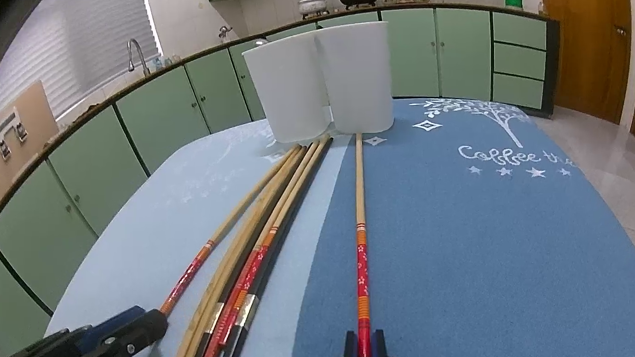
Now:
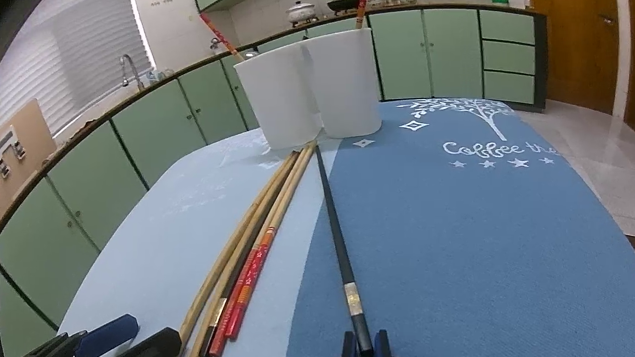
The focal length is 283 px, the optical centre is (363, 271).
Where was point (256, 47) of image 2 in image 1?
[265, 37]
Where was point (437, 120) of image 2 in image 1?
[452, 121]
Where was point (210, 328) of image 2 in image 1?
[205, 334]
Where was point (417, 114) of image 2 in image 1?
[430, 114]
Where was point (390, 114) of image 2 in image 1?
[402, 112]
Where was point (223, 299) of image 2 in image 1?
[220, 303]
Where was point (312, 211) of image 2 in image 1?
[320, 211]
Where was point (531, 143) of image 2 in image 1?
[548, 153]
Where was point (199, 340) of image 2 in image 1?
[194, 346]
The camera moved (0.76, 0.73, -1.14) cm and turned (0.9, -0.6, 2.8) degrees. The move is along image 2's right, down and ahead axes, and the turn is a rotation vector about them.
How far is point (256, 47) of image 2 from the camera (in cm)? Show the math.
Same point in image 1: (265, 37)
Lens distortion: too large to triangulate
Depth by eye ≈ 158.6 cm
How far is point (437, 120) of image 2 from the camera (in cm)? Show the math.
Same point in image 1: (452, 121)
Lens distortion: too large to triangulate
Depth by eye ≈ 28.7 cm
